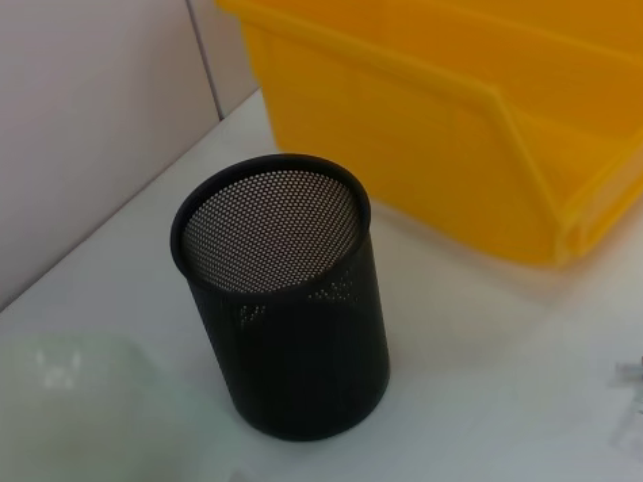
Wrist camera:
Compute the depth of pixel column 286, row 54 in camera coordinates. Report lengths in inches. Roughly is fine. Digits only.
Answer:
17
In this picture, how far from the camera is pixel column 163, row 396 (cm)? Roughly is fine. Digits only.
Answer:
34
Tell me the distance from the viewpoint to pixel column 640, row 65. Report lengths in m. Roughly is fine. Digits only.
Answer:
0.44
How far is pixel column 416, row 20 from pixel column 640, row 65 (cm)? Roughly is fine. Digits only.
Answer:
15
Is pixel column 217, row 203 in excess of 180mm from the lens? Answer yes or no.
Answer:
Yes
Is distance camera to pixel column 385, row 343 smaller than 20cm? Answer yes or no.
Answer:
No
